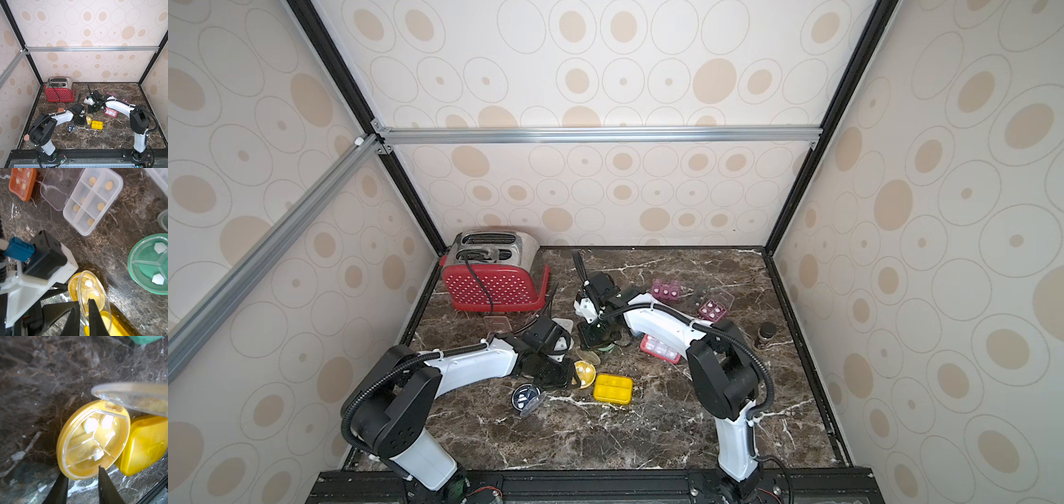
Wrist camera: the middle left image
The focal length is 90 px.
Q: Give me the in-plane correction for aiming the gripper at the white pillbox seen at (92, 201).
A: 1cm to the right, 9cm up.
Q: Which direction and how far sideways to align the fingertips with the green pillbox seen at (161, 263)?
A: 11cm to the right.
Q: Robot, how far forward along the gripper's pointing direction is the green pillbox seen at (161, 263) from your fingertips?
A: 5cm.
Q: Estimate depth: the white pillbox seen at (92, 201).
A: 16cm.
